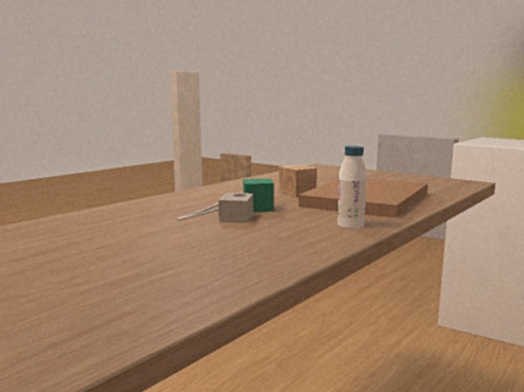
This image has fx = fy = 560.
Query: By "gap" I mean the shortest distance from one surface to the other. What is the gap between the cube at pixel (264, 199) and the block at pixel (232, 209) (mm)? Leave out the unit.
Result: 15
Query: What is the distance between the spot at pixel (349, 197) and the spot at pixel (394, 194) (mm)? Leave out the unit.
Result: 200
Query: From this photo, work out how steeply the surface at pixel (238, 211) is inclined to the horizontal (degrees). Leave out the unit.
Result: 90
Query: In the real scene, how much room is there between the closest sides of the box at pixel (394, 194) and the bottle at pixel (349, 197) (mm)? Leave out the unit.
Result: 63
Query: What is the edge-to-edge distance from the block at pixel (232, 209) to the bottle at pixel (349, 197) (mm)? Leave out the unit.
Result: 147
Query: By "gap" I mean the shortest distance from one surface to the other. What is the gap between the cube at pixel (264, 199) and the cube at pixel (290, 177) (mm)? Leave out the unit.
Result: 97
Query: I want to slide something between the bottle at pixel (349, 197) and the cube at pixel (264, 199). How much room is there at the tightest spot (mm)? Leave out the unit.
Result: 132
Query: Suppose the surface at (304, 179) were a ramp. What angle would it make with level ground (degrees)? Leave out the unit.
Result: 90
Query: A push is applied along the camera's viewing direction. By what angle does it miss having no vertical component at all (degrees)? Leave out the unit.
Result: 11
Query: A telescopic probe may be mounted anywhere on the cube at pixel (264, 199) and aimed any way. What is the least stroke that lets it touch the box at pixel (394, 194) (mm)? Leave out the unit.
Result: 50
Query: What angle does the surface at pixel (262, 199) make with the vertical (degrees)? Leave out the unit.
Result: 0
